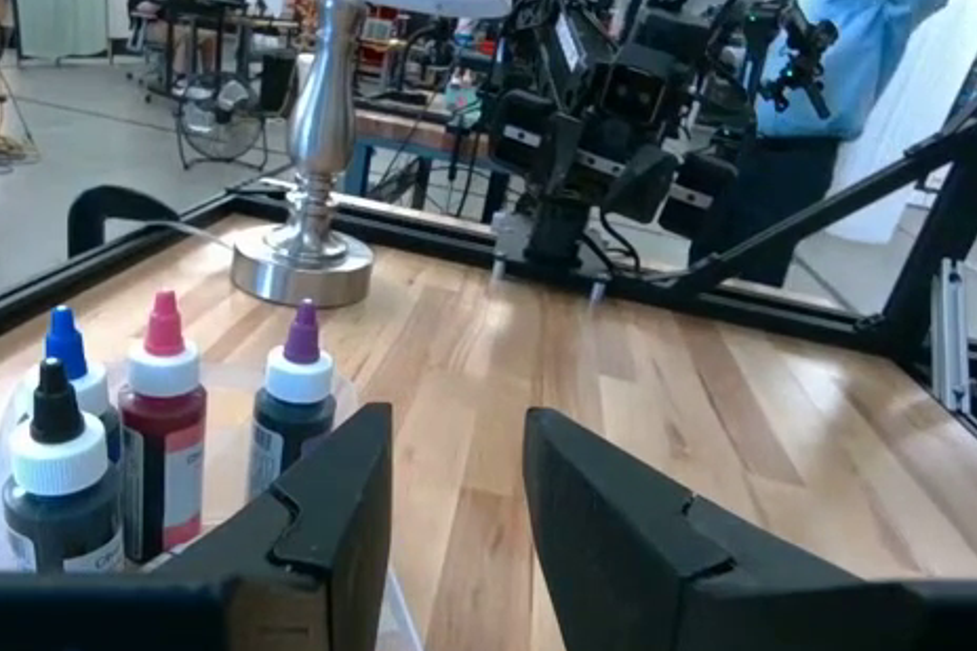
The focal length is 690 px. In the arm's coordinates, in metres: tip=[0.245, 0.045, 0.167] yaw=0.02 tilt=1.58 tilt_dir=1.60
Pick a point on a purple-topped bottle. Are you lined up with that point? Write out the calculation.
Purple-topped bottle: at (293, 401)
Where the gripper would land if lowered straight down: below the image
Offset right in the image: about -0.046 m
Offset up in the image: about 0.151 m
Image right, in the arm's axes = (cos(yaw), sin(yaw)) = (cos(0.02), sin(0.02)) = (1.000, 0.020)
Image up, in the arm's axes = (-sin(yaw), cos(yaw)) = (-0.020, 1.000)
Move = offset right * image right + offset up * image up = -0.046 * (1.000, 0.020) + 0.151 * (-0.020, 1.000) = (-0.049, 0.150) m
Target = tip + move = (0.245, 0.045) + (-0.049, 0.150) = (0.196, 0.195) m
Length of the move = sqrt((-0.049)^2 + 0.150^2) = 0.158 m
Lined up (within 0.02 m)? 0.158 >= 0.02, so no
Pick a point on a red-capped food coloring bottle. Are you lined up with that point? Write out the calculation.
Red-capped food coloring bottle: at (163, 397)
Where the gripper would land if lowered straight down: below the image
Offset right in the image: about -0.095 m
Offset up in the image: about 0.140 m
Image right, in the arm's axes = (cos(yaw), sin(yaw)) = (cos(0.02), sin(0.02)) = (1.000, 0.020)
Image up, in the arm's axes = (-sin(yaw), cos(yaw)) = (-0.020, 1.000)
Move = offset right * image right + offset up * image up = -0.095 * (1.000, 0.020) + 0.140 * (-0.020, 1.000) = (-0.098, 0.138) m
Target = tip + move = (0.245, 0.045) + (-0.098, 0.138) = (0.147, 0.183) m
Length of the move = sqrt((-0.098)^2 + 0.138^2) = 0.169 m
Lined up (within 0.02 m)? 0.169 >= 0.02, so no
